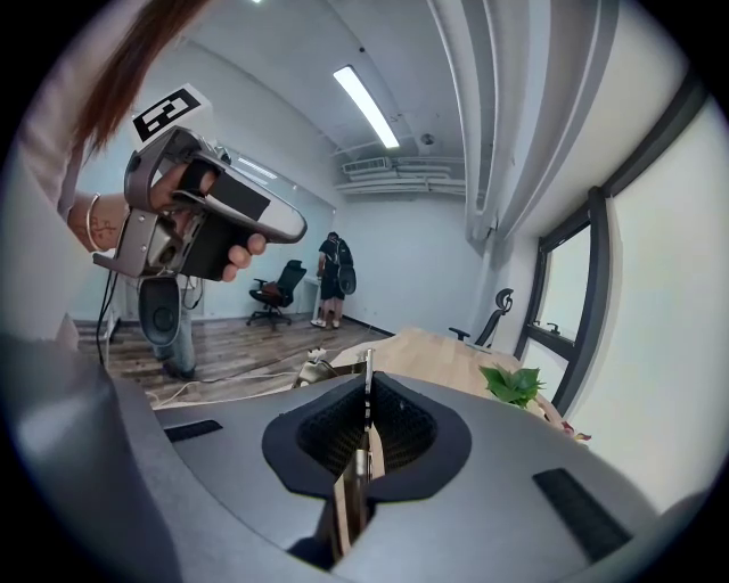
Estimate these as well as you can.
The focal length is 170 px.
Question: When you look at this photo, can you tell me which of the two, the surface at (512, 245) or the surface at (279, 185), is positioned farther away from the camera that took it?
Answer: the surface at (279, 185)

Question: When you look at this photo, can you tell me which of the two, the surface at (419, 150) or the surface at (402, 213), is positioned farther away from the camera that took it?
Answer: the surface at (402, 213)

Question: When you look at this photo, can you tell me which of the two, the surface at (263, 345) or the surface at (414, 165), is positioned farther away from the camera that took it?
Answer: the surface at (414, 165)

Question: So how far away from us is the surface at (248, 289) in this picture, in metres? A rough figure will do.
Answer: 2.4 metres

Question: Distance from the surface at (512, 245) to the surface at (414, 165), in metres? A rough figure will do.
Answer: 2.0 metres

